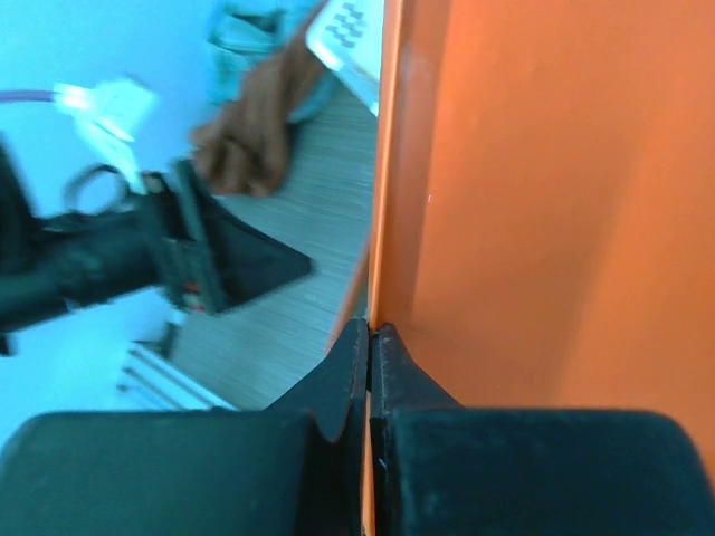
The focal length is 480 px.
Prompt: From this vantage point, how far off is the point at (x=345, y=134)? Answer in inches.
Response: It's about 24 inches away.

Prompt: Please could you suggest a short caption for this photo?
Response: Gripper at an orange panel's edge

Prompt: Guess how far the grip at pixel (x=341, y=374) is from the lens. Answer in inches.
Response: The depth is 4 inches.

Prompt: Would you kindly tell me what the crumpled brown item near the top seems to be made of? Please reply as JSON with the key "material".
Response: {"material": "fabric"}

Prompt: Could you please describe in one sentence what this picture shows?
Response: A dark gripper's two fingers close on the edge of a large orange panel-like object, with a blurry black robotic gripper, some crumpled cloth and a pale item with rows of buttons in the background.

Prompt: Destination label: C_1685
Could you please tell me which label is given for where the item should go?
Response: C_1685

